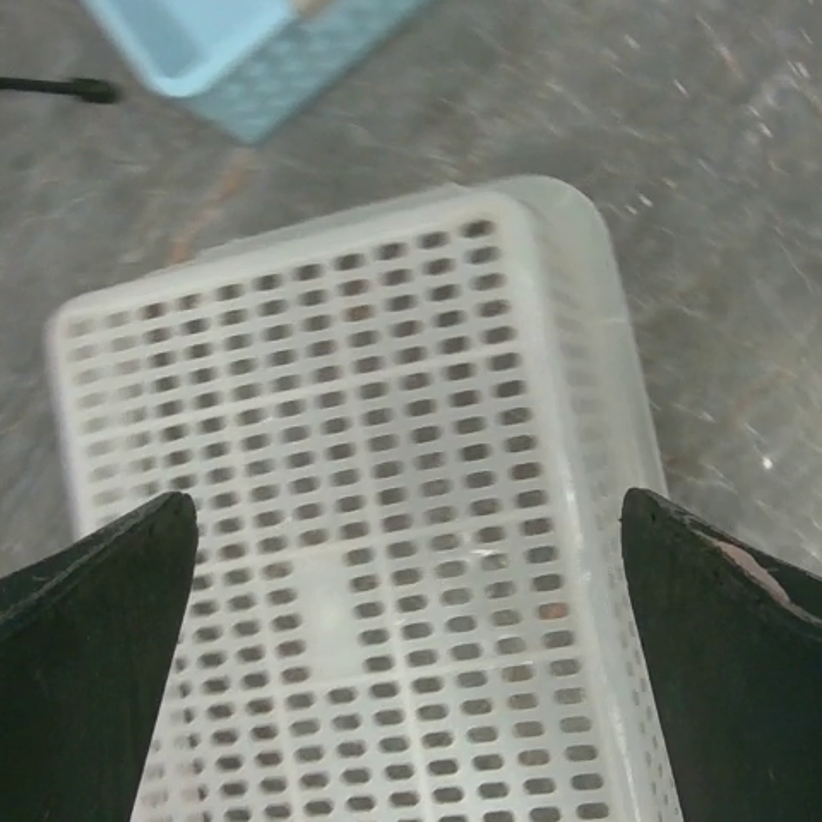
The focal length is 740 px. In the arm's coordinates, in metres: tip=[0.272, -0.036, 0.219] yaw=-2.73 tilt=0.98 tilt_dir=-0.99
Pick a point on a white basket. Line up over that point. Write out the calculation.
White basket: at (363, 377)
Where the gripper would land: (483, 490)
Gap right in the picture ≈ -0.041 m
Gap up in the picture ≈ 0.040 m
Picture right, in the arm's axes = (cos(yaw), sin(yaw)) = (cos(-2.73), sin(-2.73)) = (-0.916, -0.400)
Picture up, in the arm's axes = (-sin(yaw), cos(yaw)) = (0.400, -0.916)
Move = gap right × picture right + gap up × picture up = -0.041 × (-0.916, -0.400) + 0.040 × (0.400, -0.916) = (0.054, -0.020) m
Goal = tip + move = (0.272, -0.036) + (0.054, -0.020) = (0.326, -0.056) m
Distance to move = √(0.054² + (-0.020)²) = 0.058 m
Lined up before the move (within 0.02 m)? 0.058 ≥ 0.02, so no
